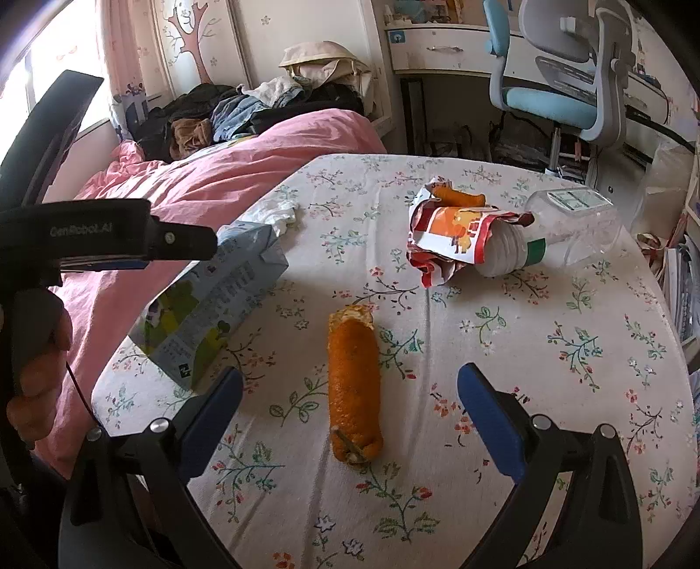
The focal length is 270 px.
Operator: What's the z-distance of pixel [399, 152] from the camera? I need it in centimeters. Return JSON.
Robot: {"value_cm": 100.0}
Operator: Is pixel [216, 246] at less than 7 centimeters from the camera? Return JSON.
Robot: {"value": false}
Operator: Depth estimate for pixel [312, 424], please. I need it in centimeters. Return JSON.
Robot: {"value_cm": 12.6}
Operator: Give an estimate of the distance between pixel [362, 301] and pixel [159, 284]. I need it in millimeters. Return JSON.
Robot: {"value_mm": 218}
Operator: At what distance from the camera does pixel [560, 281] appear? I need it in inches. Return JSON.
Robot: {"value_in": 6.4}
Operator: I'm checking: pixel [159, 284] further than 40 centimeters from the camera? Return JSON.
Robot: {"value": false}
